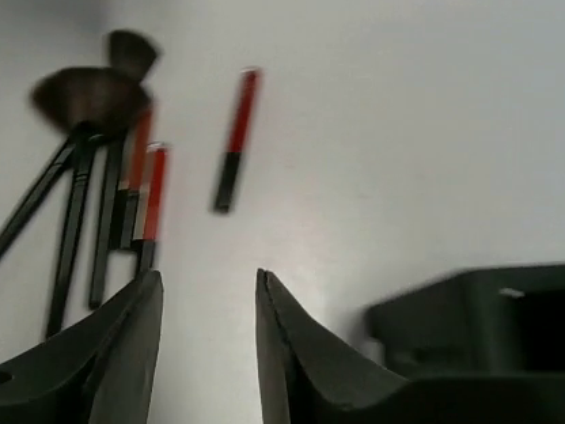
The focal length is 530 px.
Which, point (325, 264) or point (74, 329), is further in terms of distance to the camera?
point (325, 264)

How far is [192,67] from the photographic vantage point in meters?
0.37

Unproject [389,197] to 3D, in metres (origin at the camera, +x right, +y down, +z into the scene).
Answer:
(0.070, -0.009, 0.365)

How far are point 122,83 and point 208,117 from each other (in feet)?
0.20

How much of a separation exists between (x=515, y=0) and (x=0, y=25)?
385 mm

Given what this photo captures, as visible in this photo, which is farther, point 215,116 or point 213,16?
point 213,16

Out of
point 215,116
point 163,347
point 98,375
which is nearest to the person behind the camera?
point 98,375

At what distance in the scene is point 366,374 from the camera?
0.266 feet

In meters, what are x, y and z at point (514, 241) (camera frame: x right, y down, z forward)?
(0.153, 0.020, 0.369)

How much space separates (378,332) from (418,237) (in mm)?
71

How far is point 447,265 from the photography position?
35.7cm

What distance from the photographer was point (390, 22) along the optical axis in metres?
0.41

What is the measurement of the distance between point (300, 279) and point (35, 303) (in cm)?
16.4

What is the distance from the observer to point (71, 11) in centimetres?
37.0

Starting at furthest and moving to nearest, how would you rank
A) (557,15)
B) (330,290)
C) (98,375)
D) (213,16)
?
1. (557,15)
2. (213,16)
3. (330,290)
4. (98,375)

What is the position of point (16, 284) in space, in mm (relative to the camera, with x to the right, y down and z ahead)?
(-163, 45, 310)

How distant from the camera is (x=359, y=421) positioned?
0.151 feet

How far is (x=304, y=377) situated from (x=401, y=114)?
0.33 meters

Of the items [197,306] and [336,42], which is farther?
[336,42]

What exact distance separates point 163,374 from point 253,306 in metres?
0.07

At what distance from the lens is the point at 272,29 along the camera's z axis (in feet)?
1.28

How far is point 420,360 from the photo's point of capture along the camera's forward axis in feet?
0.89

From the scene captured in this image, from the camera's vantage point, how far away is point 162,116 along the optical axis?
357 mm
